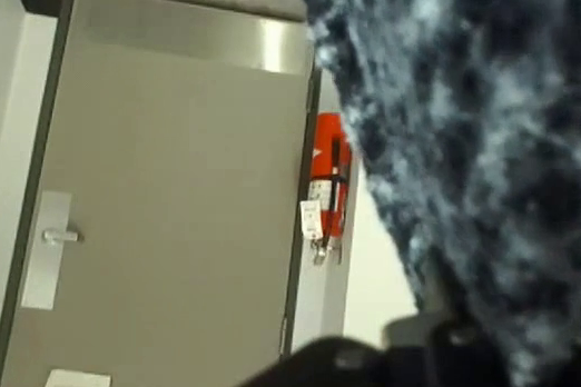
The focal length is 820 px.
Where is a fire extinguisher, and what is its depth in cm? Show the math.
Location: (321, 208)
Edges: (317, 264), (333, 112)
Apparent size = √((333 − 317)² + (264 − 112)²) = 153 px
Physical size ≈ 48.4 cm
Depth = focal length × physical size / apparent size = 820 × 48.4 / 153 = 259.4 cm
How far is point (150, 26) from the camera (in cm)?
277.4
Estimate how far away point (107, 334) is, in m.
2.46
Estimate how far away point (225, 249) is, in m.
2.58
